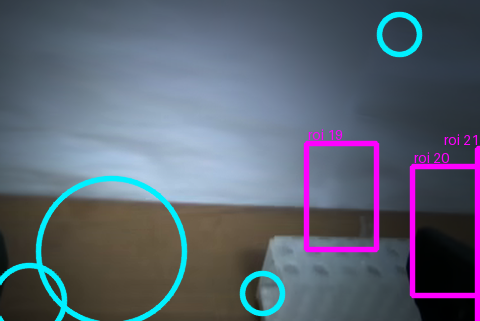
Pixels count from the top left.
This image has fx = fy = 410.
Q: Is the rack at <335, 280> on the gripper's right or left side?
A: right
